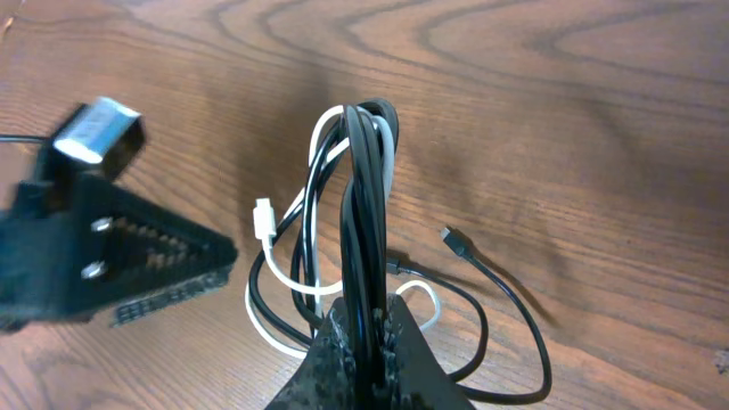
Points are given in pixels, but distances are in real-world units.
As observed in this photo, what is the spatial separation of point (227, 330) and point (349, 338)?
30.6 centimetres

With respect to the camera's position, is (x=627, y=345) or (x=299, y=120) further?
(x=299, y=120)

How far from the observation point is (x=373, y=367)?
78 mm

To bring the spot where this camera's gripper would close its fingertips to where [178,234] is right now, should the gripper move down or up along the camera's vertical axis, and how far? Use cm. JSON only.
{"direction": "up", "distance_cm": 1.9}

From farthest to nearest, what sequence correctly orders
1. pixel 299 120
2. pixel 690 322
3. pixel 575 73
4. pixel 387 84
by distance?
pixel 299 120 > pixel 387 84 > pixel 575 73 > pixel 690 322

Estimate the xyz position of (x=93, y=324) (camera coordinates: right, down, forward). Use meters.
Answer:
(-0.299, 0.135, 0.409)

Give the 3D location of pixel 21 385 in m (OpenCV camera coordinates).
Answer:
(-0.393, 0.211, 0.425)

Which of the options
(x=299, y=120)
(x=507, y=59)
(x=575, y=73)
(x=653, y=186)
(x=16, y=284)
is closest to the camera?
(x=16, y=284)

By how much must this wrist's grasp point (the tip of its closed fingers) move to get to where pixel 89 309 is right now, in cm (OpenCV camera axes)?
(-11.5, 1.0, 6.1)

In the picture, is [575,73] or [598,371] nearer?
[598,371]

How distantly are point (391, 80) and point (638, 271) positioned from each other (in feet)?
0.810

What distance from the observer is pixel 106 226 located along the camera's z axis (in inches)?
6.57

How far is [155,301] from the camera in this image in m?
0.270

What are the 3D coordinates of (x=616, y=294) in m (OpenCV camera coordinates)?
(0.168, 0.060, 0.240)

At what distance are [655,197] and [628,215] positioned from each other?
0.82 inches

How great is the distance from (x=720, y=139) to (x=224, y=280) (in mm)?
364

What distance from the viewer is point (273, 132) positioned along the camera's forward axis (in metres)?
0.383

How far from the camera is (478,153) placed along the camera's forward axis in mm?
299

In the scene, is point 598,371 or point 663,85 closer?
point 598,371

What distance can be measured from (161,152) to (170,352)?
0.229m

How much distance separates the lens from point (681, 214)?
0.239m

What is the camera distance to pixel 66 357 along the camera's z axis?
0.410 metres

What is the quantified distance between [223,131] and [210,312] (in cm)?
19.4

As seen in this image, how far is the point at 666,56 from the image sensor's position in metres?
0.266

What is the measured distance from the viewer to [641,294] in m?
0.236

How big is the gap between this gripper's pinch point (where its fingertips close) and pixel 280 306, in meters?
0.251

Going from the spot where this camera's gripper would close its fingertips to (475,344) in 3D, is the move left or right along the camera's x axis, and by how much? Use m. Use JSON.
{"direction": "right", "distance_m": 0.082}
